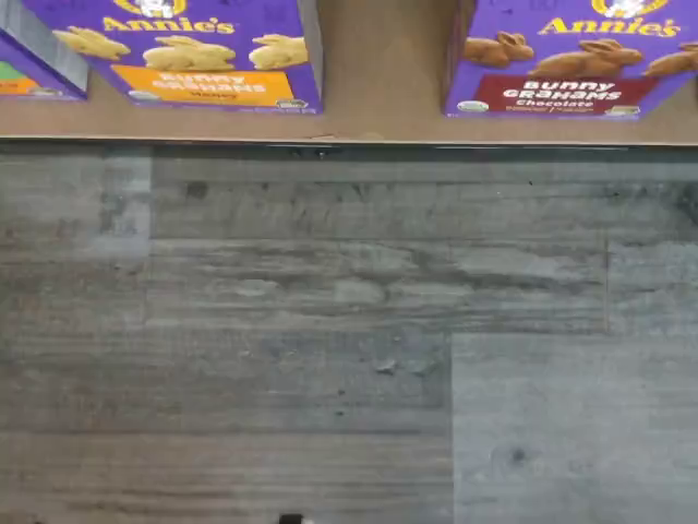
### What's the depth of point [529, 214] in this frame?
21.1 inches

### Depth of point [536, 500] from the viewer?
20.4 inches

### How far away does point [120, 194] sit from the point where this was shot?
21.4 inches

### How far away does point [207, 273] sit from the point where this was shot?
21.2 inches

